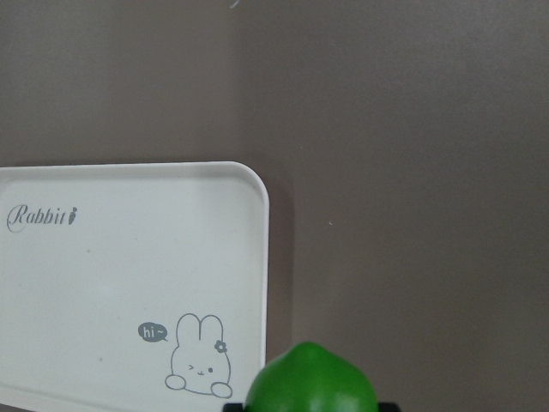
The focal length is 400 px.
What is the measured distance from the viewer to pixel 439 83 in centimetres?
27.7

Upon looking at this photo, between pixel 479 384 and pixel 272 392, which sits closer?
pixel 272 392

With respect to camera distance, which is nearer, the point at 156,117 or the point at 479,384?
the point at 479,384

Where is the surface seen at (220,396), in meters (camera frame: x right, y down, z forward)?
(-0.044, 0.150, 0.311)

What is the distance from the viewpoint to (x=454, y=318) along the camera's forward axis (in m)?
0.27

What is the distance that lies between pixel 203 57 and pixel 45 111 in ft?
0.58

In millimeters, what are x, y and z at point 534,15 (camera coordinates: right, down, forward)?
(172, -126, 261)

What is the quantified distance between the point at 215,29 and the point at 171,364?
0.922 ft

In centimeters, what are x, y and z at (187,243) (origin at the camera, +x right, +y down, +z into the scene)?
(-7.3, 3.2, 32.9)

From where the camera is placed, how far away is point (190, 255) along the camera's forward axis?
0.33 m

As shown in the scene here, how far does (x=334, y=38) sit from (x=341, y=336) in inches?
8.75

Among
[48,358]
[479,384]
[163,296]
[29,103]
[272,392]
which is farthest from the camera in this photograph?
[29,103]

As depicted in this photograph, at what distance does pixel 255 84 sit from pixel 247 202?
96 mm

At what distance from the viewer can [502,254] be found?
0.848 ft

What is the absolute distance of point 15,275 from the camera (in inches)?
15.14

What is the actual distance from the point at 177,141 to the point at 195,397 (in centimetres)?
21.1

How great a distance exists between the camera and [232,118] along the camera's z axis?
0.33 metres

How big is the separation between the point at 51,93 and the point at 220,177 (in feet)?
0.67

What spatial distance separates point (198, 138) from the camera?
13.12 inches

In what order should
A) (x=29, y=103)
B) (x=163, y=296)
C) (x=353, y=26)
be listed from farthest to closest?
1. (x=29, y=103)
2. (x=163, y=296)
3. (x=353, y=26)

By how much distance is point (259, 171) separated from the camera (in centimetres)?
31.4

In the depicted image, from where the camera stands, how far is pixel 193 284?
32.5 centimetres

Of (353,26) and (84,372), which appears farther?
(84,372)
